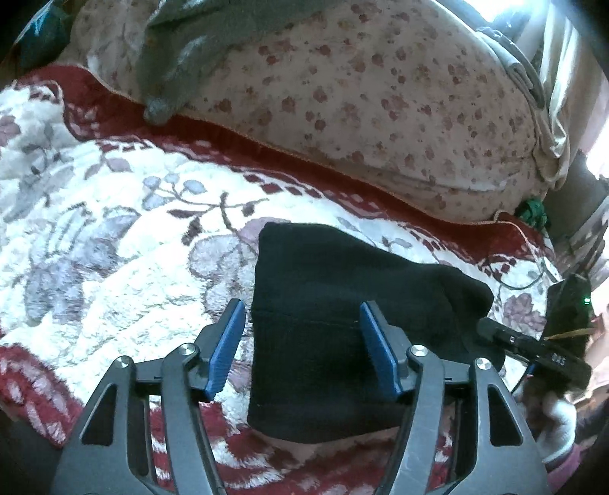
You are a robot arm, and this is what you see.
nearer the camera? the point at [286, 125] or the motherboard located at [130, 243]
I don't see the motherboard anywhere in the frame.

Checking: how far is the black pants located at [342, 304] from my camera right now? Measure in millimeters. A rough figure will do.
approximately 143 mm

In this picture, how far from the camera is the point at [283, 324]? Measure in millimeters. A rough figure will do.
approximately 132 mm

